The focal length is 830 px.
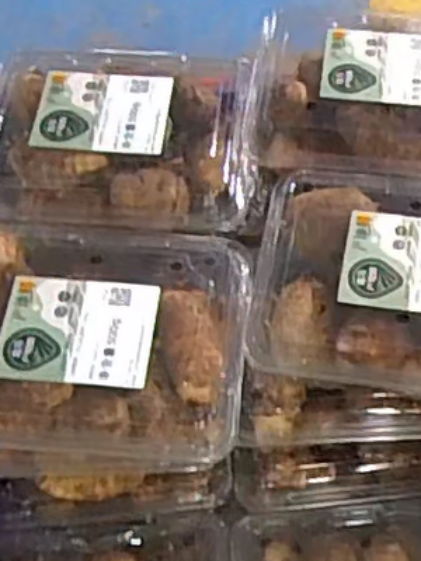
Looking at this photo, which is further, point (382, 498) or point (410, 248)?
point (382, 498)

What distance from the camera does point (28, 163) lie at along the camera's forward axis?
1.701ft

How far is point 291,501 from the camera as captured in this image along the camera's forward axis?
55.0 cm

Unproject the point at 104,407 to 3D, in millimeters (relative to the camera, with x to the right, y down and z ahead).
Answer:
(-57, 69, 460)

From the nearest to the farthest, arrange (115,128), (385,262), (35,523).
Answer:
(385,262) < (115,128) < (35,523)

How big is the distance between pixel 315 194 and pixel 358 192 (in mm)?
27

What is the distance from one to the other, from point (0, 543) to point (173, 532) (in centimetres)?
11.0

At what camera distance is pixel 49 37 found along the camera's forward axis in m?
1.379

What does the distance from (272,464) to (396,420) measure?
0.103m

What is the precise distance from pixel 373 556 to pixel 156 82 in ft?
1.073

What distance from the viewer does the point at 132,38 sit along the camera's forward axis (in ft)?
4.522

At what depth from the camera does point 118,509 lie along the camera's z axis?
1.829 ft

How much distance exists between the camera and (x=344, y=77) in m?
0.503

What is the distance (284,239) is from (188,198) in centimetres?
7.3

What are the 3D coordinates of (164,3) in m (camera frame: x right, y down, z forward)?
(-0.073, -0.455, 1.382)

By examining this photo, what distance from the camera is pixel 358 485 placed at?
55.0 centimetres

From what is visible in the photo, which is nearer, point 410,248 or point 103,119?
point 410,248

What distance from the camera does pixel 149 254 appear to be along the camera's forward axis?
1.663 feet

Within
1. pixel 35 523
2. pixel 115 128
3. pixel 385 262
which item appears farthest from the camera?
pixel 35 523

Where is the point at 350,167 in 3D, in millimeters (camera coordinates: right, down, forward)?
(85, -69, 499)

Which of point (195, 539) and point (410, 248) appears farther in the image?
point (195, 539)

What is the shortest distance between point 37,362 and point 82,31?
1044 millimetres

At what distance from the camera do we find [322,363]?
0.452 meters
